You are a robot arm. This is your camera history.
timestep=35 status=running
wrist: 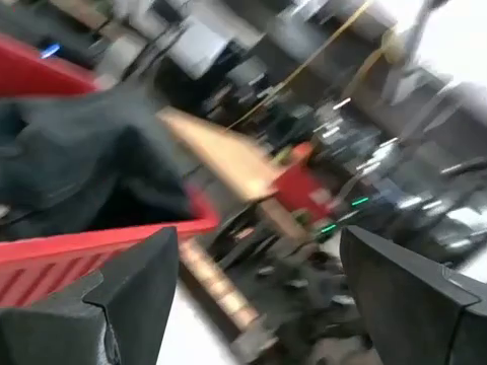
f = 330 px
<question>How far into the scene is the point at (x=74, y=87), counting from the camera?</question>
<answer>50.8 centimeters</answer>
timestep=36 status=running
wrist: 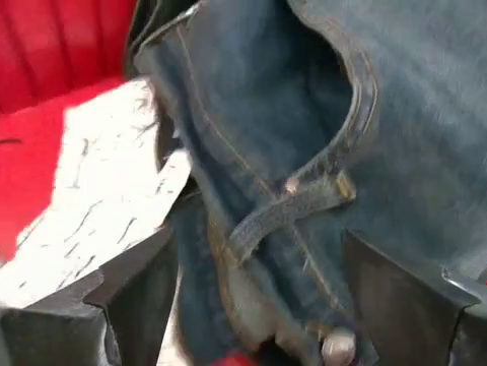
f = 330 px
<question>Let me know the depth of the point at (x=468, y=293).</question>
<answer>6.4 centimeters</answer>
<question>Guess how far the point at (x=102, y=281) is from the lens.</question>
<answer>6.7 centimeters</answer>
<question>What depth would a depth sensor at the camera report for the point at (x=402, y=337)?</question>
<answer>7.5 centimeters</answer>
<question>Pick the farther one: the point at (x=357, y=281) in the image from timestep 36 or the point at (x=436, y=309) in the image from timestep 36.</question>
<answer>The point at (x=357, y=281) in the image from timestep 36</answer>
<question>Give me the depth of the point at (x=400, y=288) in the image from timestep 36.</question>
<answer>7.5 centimeters</answer>
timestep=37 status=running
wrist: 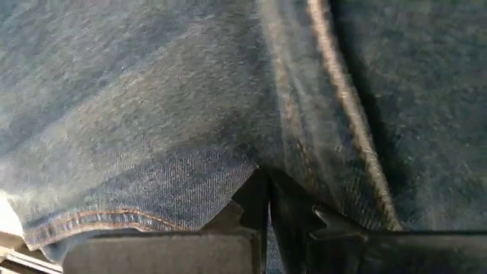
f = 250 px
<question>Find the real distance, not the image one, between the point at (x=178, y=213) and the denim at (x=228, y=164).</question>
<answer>3.8 centimeters</answer>
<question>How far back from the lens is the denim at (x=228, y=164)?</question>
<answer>11.1 centimeters</answer>
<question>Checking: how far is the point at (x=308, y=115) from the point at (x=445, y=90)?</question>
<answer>4.4 centimeters</answer>
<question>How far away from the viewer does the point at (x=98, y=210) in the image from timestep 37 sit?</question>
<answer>14.3 centimeters</answer>
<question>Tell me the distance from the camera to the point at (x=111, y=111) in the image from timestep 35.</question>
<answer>46.4 centimeters</answer>
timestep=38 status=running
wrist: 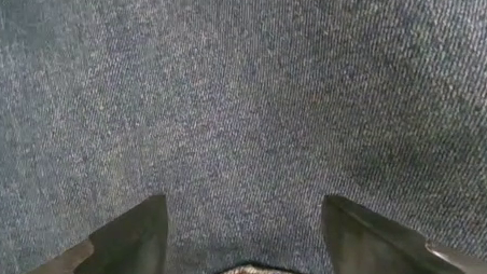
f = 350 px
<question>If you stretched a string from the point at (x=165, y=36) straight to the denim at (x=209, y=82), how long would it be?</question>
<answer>2.3 centimeters</answer>
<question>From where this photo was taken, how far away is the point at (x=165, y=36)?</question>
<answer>12.2 centimeters</answer>
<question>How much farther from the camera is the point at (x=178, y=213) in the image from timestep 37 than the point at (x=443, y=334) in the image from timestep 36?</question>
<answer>5.9 centimeters</answer>
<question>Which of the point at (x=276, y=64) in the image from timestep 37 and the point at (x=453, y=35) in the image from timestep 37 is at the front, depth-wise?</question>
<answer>The point at (x=453, y=35) in the image from timestep 37</answer>
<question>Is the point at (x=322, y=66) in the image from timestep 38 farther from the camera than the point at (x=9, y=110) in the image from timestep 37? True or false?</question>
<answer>False</answer>
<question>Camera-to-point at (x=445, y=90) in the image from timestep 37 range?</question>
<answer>7.7 centimeters</answer>
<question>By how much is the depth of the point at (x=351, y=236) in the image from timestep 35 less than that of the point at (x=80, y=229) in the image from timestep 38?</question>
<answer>3.1 centimeters</answer>
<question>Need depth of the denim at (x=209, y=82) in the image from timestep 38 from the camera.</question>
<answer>12.0 centimeters</answer>
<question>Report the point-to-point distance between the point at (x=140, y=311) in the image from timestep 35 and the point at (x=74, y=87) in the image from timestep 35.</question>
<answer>53.1 centimeters</answer>
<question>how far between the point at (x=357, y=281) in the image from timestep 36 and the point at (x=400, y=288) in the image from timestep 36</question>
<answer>2.0 centimeters</answer>
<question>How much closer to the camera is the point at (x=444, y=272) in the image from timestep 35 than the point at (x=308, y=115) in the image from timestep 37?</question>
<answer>2.2 centimeters</answer>
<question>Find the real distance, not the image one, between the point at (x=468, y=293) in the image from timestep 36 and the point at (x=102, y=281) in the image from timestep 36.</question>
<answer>7.3 centimeters</answer>
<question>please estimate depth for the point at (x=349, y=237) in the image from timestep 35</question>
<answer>10.1 centimeters</answer>
